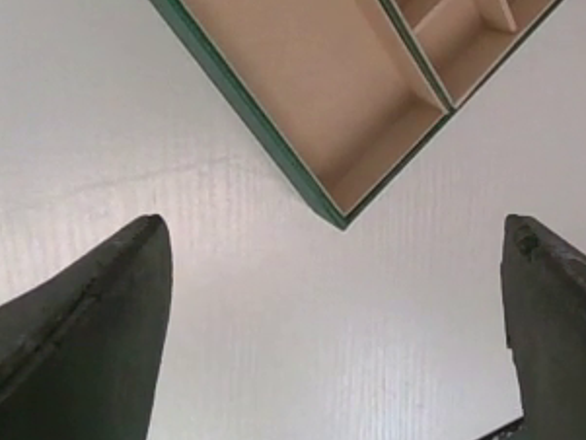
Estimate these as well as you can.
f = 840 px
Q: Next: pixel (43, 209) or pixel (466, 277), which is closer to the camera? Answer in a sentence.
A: Pixel (43, 209) is closest.
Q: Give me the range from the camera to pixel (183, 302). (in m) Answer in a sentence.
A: The depth is 0.339 m.
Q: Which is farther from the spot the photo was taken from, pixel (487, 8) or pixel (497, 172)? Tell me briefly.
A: Pixel (497, 172).
